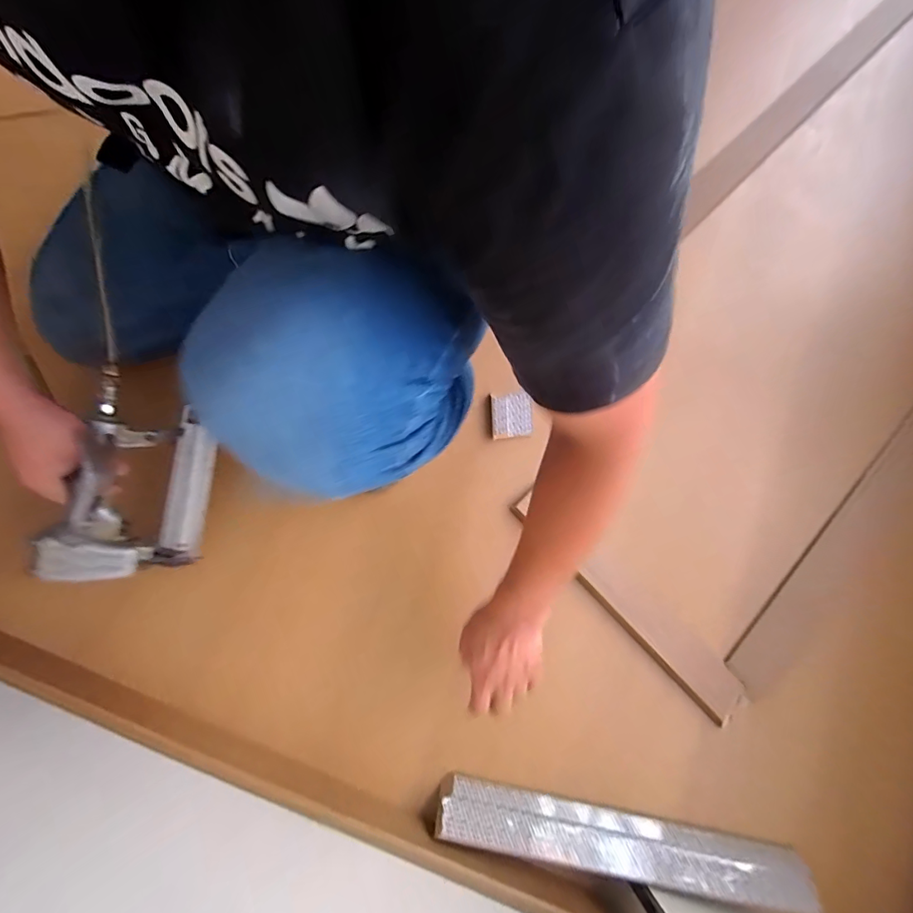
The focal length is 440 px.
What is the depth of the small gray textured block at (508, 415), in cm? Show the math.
Endpoints: (511, 392), (511, 438)
Actual size ≈ 7.4 cm
Apparent size = 438 - 392 = 46 px
Depth = focal length * actual size / apparent size = 440 * 7.4 / 46 = 70.8 cm
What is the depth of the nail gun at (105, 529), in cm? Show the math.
Endpoints: (32, 569), (217, 452)
Actual size ≈ 25.7 cm
Apparent size = sqrt((217 - 32)^2 + (569 - 452)^2) = 219 px
Depth = focal length * actual size / apparent size = 440 * 25.7 / 219 = 51.6 cm
